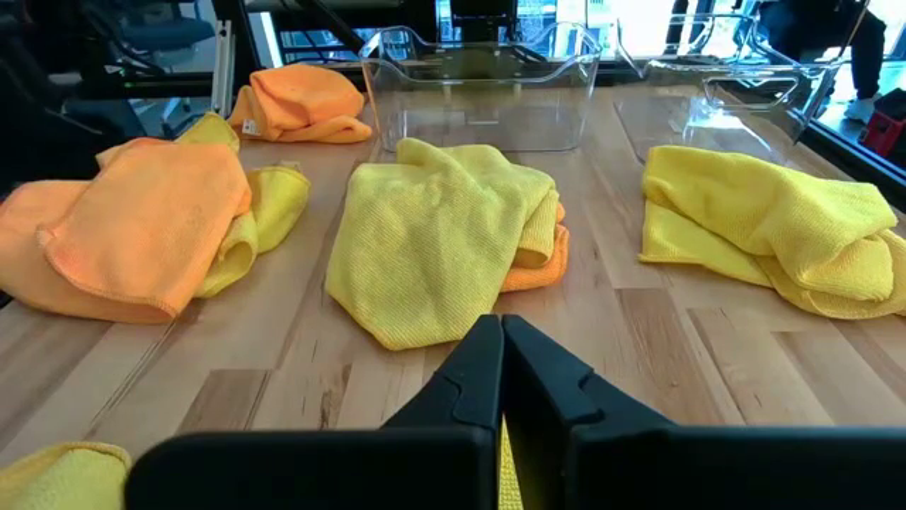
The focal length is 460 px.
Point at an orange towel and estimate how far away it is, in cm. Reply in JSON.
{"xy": [300, 105], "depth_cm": 54.9}
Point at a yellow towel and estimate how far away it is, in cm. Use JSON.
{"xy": [67, 476], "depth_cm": 20.3}
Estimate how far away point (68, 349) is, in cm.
30.3
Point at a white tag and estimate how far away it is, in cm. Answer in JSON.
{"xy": [249, 128], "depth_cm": 56.9}
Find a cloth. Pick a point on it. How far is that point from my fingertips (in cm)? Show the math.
Where the fingertips would meet: pixel (507, 334), depth: about 10.9 cm
Cloth: pixel (784, 228), depth: about 31.1 cm
Ahead = object depth - fingertip depth = 31.1 - 10.9 = 20.2 cm
Right of the fingertips: about 20.9 cm
Down from the fingertips: about -3.7 cm
Total distance = sqrt(ahead^2 + right^2 + down^2) = sqrt(20.2^2 + 20.9^2 + (-3.7)^2) = 29.3 cm
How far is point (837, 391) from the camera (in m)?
0.26
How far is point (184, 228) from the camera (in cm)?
34.2
